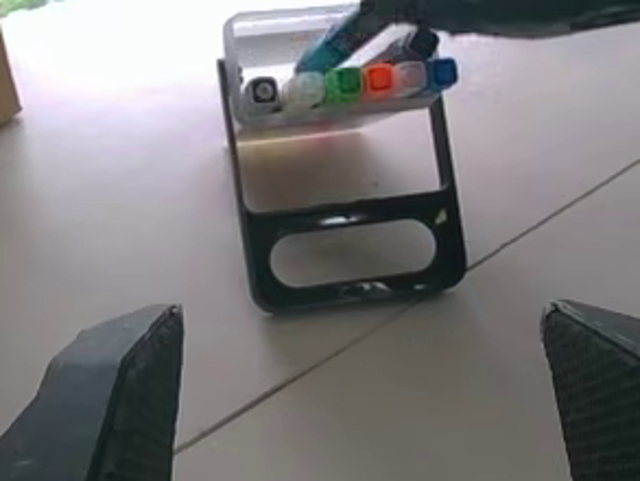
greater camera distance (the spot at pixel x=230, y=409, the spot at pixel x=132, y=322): spot at pixel x=230, y=409
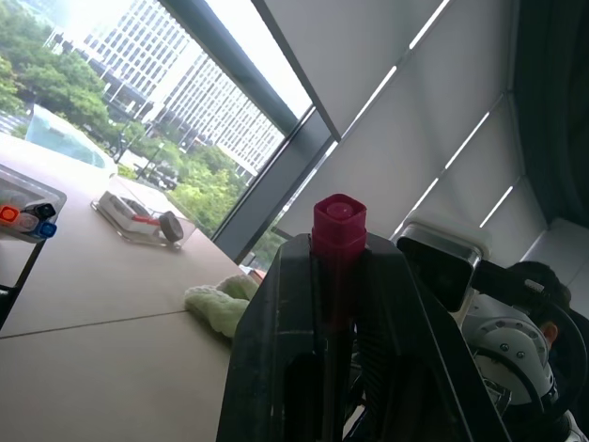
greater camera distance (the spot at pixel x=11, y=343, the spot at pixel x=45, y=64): spot at pixel x=45, y=64
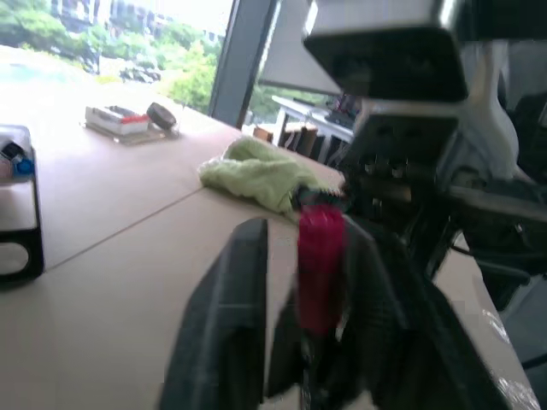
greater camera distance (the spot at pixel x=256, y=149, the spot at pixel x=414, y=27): spot at pixel x=256, y=149
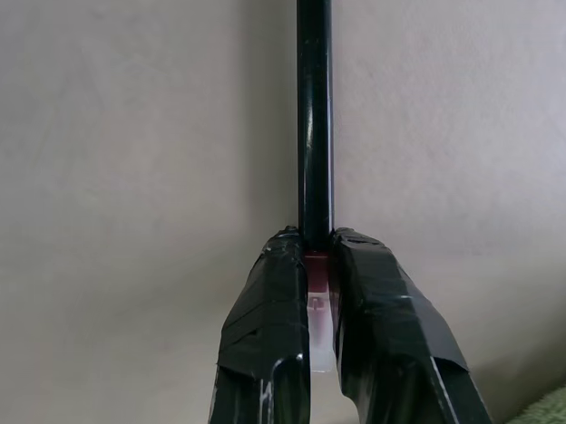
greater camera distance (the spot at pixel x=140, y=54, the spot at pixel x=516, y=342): spot at pixel x=516, y=342
